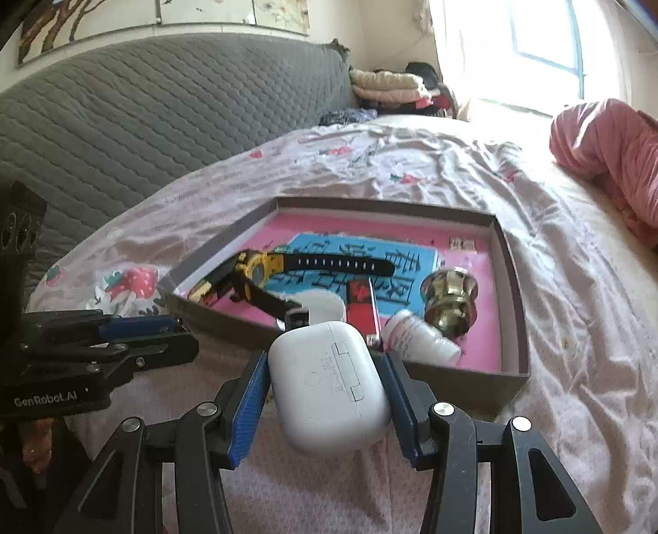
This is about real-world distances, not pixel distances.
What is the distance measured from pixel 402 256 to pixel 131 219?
0.54 m

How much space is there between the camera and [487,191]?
1.353ft

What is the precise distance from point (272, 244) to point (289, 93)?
1.11m

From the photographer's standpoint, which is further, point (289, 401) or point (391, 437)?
point (391, 437)

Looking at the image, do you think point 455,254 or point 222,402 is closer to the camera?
point 222,402

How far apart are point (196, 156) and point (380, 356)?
873mm

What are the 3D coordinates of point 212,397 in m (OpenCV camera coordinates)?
(-0.084, 0.092, 0.164)

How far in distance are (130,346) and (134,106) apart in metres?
0.79

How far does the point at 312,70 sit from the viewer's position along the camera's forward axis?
120.5 centimetres

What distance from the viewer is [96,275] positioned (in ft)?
0.94

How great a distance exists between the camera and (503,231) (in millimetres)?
237

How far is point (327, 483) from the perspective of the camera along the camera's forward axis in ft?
0.37

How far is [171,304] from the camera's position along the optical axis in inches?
8.52

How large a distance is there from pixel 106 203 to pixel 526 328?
0.83 meters

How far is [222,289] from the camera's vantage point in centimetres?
23.9

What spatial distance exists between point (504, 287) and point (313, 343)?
176mm

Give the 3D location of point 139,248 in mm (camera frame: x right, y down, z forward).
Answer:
(-300, -35, 352)

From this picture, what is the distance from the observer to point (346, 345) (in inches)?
4.24

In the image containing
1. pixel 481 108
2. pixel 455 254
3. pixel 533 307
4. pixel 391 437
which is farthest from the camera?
pixel 481 108

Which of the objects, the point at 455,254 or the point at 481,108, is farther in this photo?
the point at 481,108

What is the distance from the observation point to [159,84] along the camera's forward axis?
562 mm

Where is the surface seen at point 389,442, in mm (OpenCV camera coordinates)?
(35, 100, 128)

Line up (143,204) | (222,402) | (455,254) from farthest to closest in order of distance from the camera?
(143,204) > (455,254) > (222,402)
